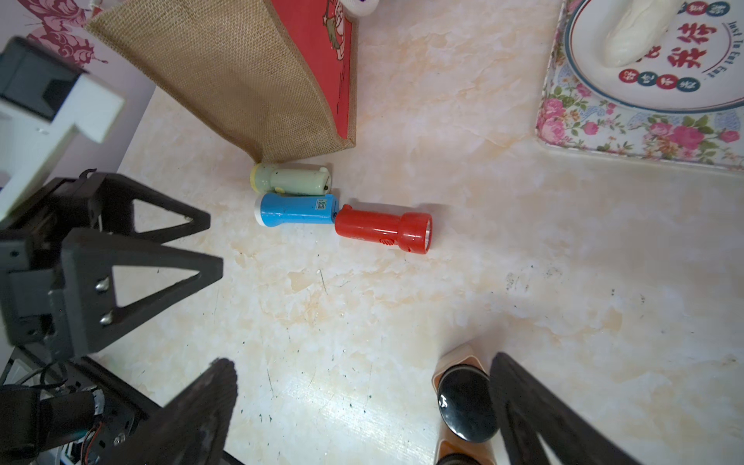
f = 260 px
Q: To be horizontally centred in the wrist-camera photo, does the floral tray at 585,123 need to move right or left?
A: Left
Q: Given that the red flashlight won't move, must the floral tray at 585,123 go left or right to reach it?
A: Left
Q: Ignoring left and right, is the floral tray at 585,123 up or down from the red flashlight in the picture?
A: Up
